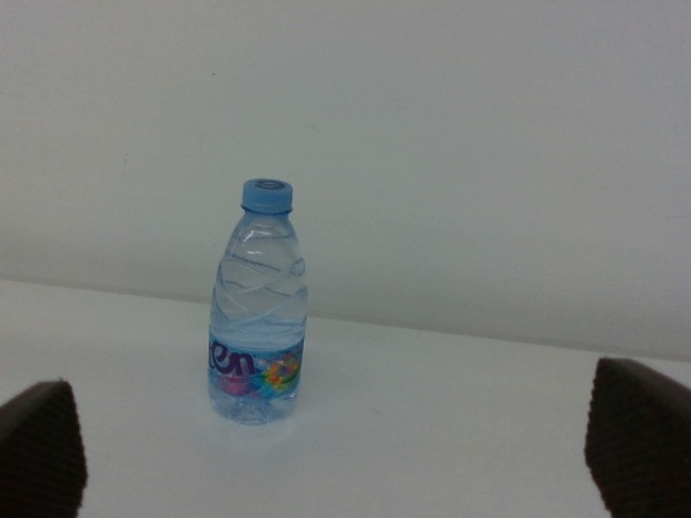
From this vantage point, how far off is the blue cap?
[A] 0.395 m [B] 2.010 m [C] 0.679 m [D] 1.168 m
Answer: A
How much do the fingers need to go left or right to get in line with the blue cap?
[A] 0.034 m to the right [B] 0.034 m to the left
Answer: B
